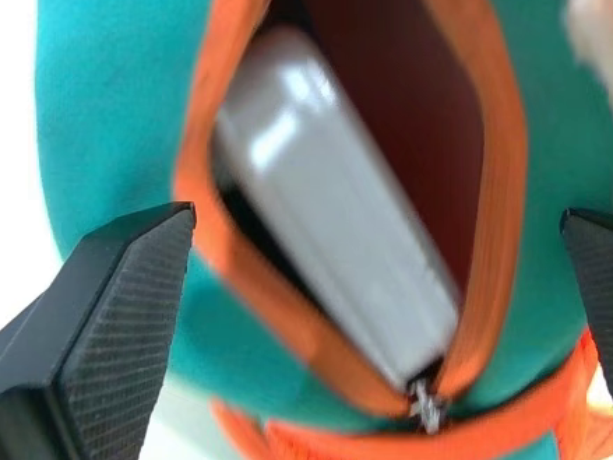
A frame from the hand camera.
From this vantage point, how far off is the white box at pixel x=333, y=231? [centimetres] approximately 10.2 cm
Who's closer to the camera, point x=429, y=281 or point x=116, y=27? point x=116, y=27
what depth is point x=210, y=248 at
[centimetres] approximately 10.2 cm
